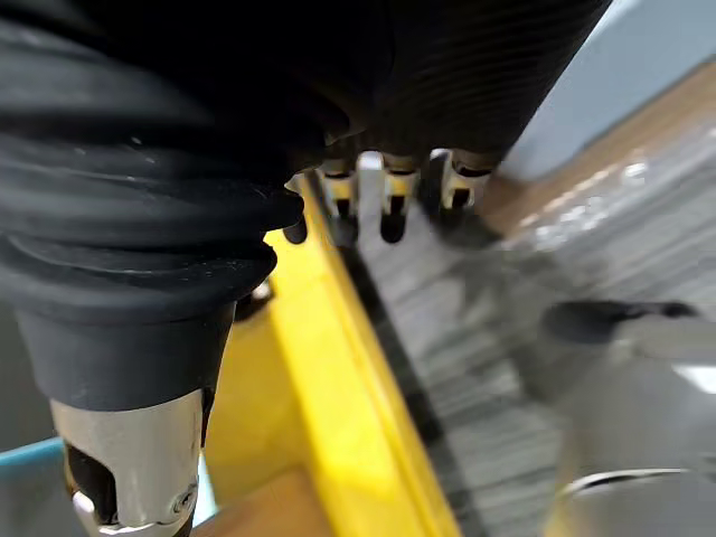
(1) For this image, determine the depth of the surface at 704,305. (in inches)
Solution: 16.7
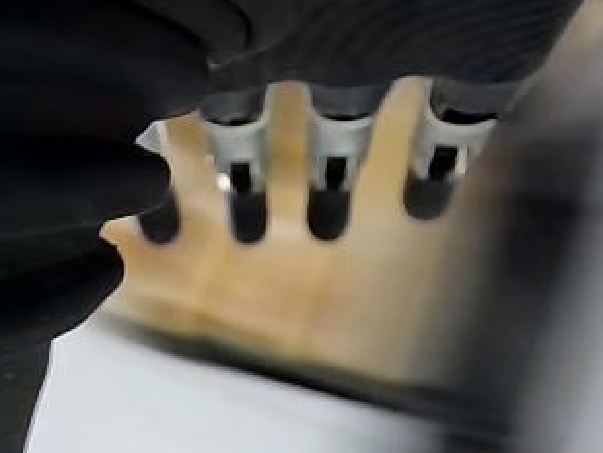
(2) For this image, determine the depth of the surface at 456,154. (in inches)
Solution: 5.5
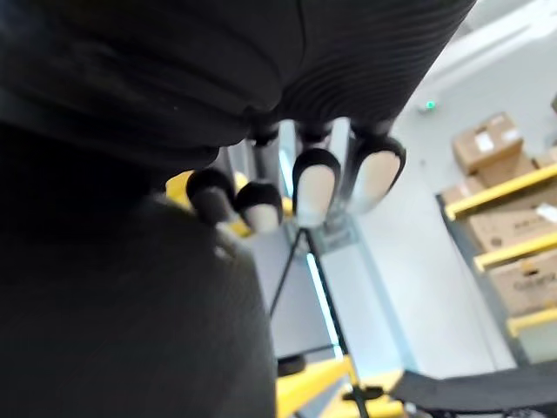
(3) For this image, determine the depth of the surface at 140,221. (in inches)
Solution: 2.7
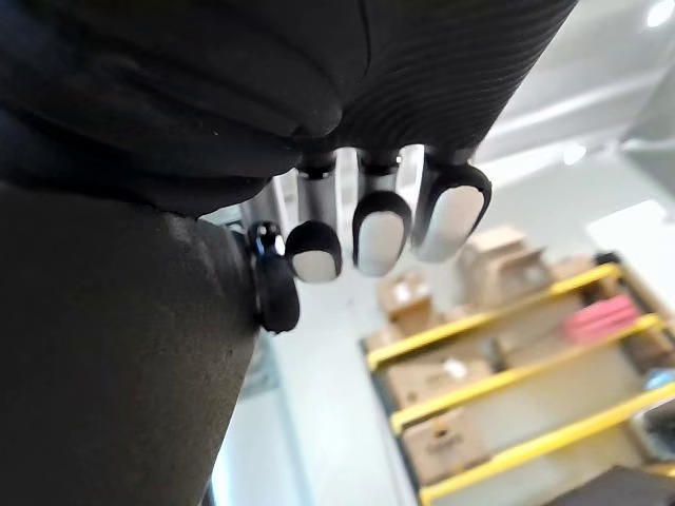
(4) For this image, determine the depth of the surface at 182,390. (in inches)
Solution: 2.6
